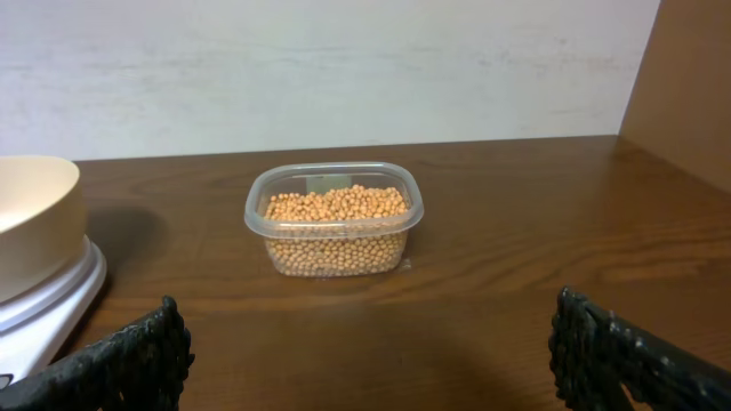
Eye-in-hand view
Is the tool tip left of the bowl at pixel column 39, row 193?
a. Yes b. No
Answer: b. No
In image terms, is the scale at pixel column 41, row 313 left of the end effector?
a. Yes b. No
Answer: a. Yes
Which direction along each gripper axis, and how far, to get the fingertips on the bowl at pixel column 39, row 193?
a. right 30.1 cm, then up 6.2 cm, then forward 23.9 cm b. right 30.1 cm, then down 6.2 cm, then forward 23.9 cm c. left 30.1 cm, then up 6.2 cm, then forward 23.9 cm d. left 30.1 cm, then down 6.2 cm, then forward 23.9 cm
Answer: d. left 30.1 cm, then down 6.2 cm, then forward 23.9 cm
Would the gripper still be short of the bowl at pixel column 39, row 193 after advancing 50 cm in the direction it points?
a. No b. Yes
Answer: a. No
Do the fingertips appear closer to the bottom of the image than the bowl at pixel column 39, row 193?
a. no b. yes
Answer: b. yes
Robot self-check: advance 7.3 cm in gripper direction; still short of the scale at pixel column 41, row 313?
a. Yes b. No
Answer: a. Yes
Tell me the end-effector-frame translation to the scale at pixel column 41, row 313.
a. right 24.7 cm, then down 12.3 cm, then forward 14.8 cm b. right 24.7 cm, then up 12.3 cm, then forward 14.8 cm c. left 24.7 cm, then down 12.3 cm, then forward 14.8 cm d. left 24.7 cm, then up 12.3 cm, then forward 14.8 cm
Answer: c. left 24.7 cm, then down 12.3 cm, then forward 14.8 cm
